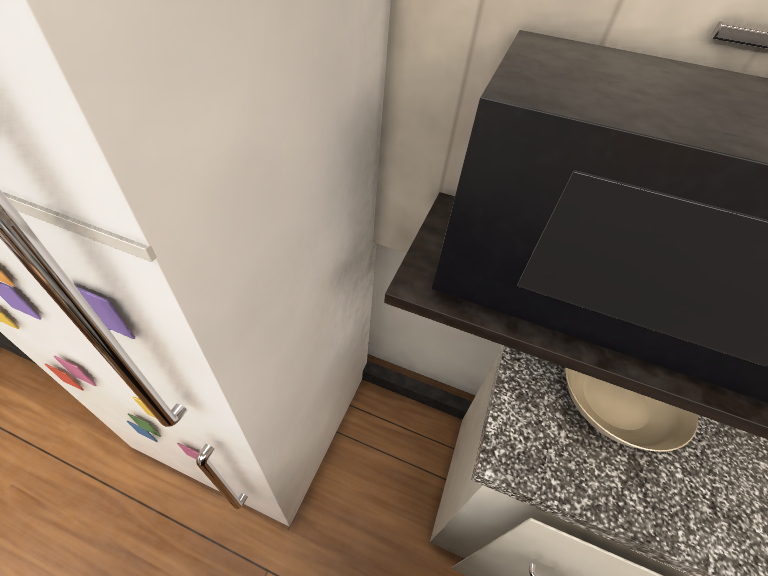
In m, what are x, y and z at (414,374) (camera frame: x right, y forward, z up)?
(0.147, 1.862, -0.417)

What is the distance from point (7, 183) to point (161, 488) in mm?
1428

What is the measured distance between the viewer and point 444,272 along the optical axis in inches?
27.70

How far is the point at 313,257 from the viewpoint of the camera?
2.614 ft

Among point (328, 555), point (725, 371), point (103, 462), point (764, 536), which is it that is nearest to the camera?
point (725, 371)

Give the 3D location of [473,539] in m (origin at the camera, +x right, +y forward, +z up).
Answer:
(0.273, 1.181, -0.768)

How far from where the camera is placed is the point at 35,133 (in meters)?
0.33

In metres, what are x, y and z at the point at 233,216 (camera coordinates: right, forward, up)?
(-0.196, 0.503, 0.093)

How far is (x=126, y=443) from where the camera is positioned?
1.55 m

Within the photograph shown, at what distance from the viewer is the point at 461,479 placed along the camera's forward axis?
1.19 meters

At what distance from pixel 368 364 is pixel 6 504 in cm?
140.8

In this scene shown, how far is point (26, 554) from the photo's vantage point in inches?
51.02

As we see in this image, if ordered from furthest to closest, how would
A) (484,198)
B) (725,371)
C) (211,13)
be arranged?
(725,371) → (484,198) → (211,13)

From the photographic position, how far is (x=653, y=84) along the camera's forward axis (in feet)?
1.83

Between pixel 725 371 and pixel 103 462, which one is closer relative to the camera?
pixel 725 371

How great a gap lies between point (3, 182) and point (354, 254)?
28.50 inches

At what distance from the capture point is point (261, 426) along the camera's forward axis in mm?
832

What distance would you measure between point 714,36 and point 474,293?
538mm

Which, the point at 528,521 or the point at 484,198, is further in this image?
the point at 528,521

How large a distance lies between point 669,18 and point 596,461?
0.78 metres

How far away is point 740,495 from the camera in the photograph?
2.388ft

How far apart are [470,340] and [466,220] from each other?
1017mm

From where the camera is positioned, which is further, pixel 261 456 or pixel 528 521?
pixel 261 456
